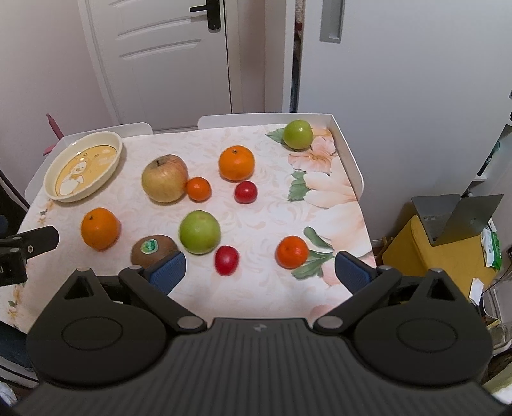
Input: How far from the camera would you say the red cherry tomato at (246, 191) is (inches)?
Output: 13.0 in.
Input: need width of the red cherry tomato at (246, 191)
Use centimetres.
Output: 3.2 cm.
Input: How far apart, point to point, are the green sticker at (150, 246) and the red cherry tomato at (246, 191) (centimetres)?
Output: 14.8 cm.
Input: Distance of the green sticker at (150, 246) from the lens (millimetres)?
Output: 257 mm.
